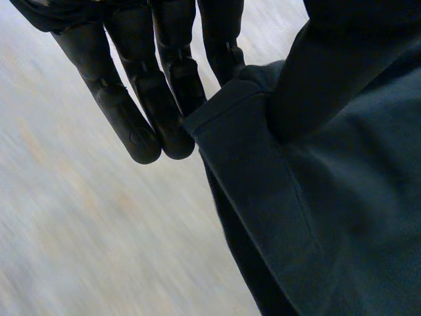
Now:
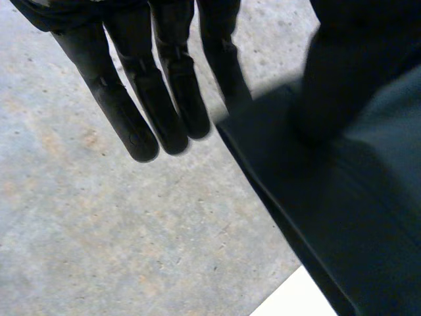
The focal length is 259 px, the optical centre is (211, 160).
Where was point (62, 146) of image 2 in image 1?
[94, 201]
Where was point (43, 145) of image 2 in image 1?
[78, 198]
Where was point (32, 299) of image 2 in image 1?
out of view
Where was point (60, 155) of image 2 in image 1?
[91, 209]
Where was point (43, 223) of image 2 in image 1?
[69, 269]
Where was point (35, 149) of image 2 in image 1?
[71, 201]
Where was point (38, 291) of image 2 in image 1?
out of view
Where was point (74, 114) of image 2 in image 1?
[108, 173]
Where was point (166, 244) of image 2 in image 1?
[174, 299]
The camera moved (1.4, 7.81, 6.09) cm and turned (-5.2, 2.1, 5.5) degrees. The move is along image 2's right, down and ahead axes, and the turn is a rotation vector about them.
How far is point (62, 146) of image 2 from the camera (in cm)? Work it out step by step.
Same point in image 1: (94, 201)
Lens distortion: small
With the camera's turn undone = (94, 201) rotated by (5.2, -2.1, -5.5) degrees = (87, 189)
Shift in y = 189 - 146 = 43 px
Pixels from centre = 189 - 160 = 29 px
Depth = (focal length × move down - pixels from centre × move ahead) / shift = (259 × 7.81 - 29 × 6.09) / 43 = (2022.79 - 176.61) / 43 = 1846.18 / 43 = 42.9 cm
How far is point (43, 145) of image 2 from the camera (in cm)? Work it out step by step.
Same point in image 1: (78, 198)
Lens distortion: small
With the camera's turn undone = (78, 198) rotated by (5.2, -2.1, -5.5) degrees = (71, 188)
Shift in y = 188 - 145 = 43 px
Pixels from centre = 188 - 160 = 28 px
Depth = (focal length × move down - pixels from centre × move ahead) / shift = (259 × 7.81 - 28 × 6.09) / 43 = (2022.79 - 170.52) / 43 = 1852.27 / 43 = 43.1 cm
